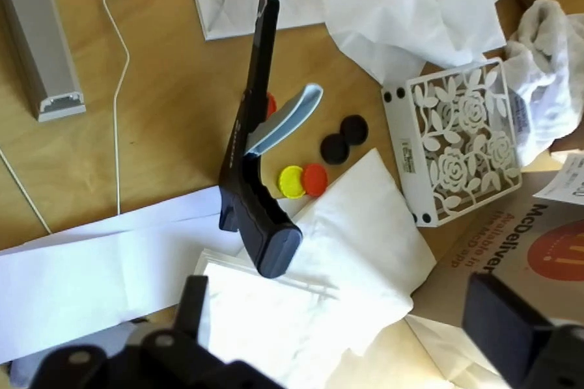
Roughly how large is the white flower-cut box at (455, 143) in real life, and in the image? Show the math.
True size: about 15.2 cm
Edges: (439, 73), (471, 210)
Size in pixels = sqrt((471 - 439)^2 + (210 - 73)^2) = 141 px
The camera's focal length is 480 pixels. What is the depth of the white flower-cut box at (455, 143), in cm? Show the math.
Distance from the camera = focal length * true size / size in pixels = 480 * 15.2 / 141 = 51.7 cm
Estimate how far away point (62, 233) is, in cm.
37.1
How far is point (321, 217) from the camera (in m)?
0.466
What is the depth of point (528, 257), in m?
0.493
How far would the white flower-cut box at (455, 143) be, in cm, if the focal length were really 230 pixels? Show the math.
Distance from the camera = focal length * true size / size in pixels = 230 * 15.2 / 141 = 24.8 cm
